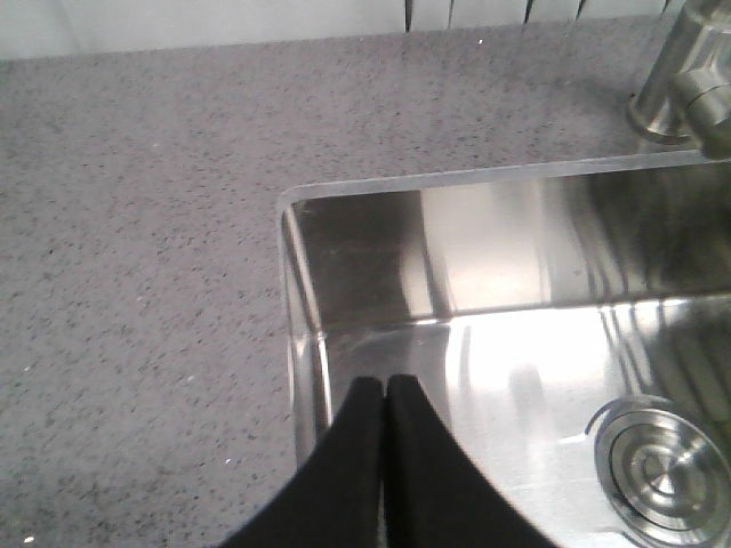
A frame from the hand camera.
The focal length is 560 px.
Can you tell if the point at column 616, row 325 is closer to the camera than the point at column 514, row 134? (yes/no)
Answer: No
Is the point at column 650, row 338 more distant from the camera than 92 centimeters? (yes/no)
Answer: No
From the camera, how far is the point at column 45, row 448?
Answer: 28.6 centimeters
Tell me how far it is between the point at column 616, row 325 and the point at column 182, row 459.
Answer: 42.2 centimeters
